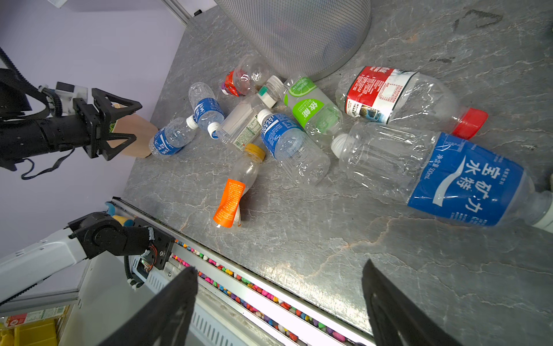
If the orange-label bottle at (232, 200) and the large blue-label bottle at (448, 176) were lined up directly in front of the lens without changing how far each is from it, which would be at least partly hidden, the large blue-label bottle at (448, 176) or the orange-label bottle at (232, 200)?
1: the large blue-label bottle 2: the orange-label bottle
2
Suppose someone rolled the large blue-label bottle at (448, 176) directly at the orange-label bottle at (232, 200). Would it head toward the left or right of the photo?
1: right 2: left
2
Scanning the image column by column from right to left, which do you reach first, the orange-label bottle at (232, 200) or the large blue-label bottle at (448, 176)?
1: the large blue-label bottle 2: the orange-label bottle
1
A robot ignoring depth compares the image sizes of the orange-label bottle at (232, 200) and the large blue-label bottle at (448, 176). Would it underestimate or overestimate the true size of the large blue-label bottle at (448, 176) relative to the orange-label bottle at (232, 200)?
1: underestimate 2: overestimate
2
